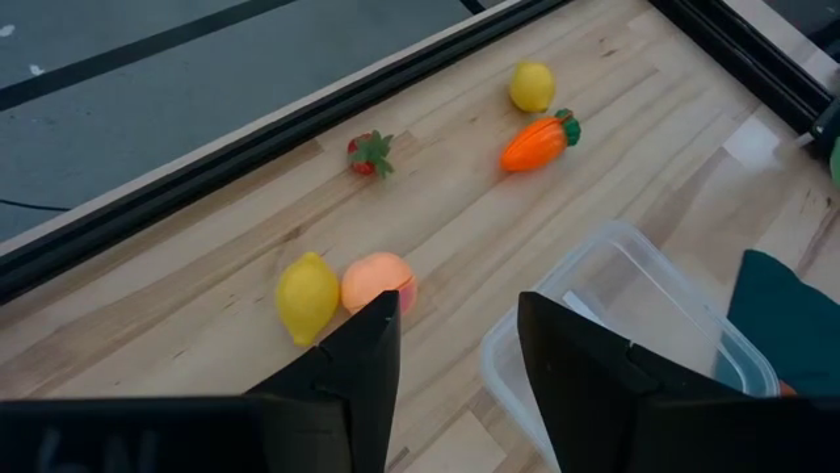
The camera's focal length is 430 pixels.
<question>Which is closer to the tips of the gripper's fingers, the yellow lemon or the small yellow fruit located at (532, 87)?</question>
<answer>the yellow lemon</answer>
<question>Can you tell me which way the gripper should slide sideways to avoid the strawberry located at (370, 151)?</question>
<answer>right</answer>
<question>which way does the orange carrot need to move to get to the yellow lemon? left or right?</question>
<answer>left</answer>
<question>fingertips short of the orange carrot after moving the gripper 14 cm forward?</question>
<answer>yep</answer>
